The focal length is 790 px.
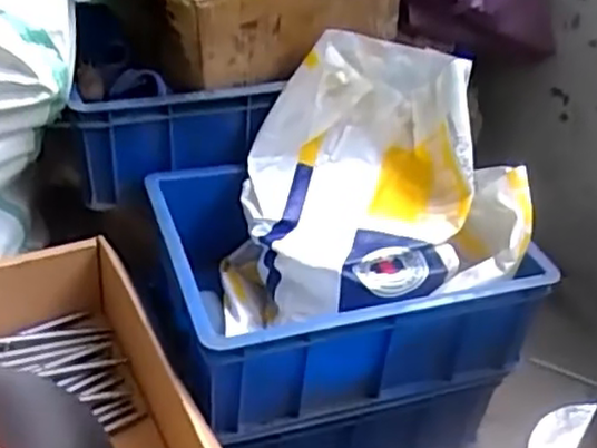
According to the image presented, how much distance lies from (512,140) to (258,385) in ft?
2.316

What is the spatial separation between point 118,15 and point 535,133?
67.5cm

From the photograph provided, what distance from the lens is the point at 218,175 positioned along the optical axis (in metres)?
0.938

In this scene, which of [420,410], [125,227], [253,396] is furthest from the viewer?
[125,227]

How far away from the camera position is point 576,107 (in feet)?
3.942

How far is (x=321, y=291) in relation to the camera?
85.8 cm

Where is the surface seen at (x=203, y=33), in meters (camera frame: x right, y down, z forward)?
(-0.104, -0.208, 0.872)

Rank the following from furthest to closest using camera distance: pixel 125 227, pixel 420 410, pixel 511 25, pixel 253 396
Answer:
pixel 511 25
pixel 125 227
pixel 420 410
pixel 253 396

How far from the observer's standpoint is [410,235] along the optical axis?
2.927ft

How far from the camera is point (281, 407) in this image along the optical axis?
32.09 inches

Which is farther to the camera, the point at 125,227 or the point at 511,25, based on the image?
the point at 511,25

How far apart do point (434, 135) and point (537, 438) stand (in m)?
0.520

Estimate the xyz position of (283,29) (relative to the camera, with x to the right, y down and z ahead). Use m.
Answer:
(-0.018, -0.231, 0.944)

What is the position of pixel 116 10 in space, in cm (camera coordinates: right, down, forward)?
(-21.3, -25.0, 93.3)

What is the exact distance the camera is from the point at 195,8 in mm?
808

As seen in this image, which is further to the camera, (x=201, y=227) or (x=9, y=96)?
(x=201, y=227)

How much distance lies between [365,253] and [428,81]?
0.241 meters

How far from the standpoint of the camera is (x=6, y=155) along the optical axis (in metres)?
0.875

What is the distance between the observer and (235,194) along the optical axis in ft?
3.058

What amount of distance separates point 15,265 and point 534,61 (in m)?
0.832

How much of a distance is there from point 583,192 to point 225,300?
2.037 ft

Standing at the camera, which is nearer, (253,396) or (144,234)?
(253,396)

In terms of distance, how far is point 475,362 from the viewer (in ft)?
2.923
